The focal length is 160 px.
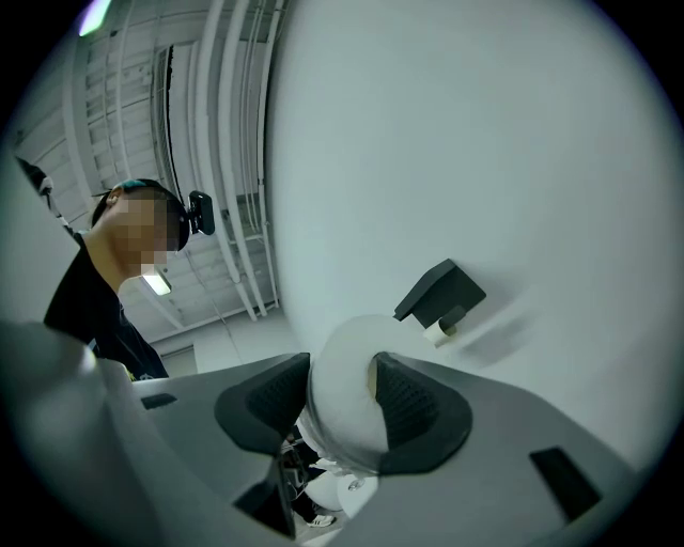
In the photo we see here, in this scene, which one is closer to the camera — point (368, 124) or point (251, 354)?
point (368, 124)

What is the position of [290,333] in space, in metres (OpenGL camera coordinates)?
(-0.848, -0.982, -2.438)

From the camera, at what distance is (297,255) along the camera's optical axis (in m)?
1.092

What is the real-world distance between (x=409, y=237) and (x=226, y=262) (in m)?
1.826

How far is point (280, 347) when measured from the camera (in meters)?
2.249

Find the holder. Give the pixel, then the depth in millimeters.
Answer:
(440, 291), 304 millimeters

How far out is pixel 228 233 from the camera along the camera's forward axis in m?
1.431

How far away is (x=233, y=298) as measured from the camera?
231.0 centimetres

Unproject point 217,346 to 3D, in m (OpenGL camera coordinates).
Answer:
(-1.958, -1.154, -2.020)

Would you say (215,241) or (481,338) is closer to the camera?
(481,338)

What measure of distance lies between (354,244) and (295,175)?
0.578 m

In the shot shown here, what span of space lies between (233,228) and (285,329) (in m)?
1.783

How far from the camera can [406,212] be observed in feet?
1.091

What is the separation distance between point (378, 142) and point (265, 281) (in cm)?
252.7

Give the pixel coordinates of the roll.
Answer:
[343,368]

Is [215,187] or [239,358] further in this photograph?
[239,358]

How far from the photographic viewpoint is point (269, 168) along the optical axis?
45.56 inches

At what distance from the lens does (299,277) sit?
47.16 inches

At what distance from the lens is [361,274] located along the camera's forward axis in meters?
0.541
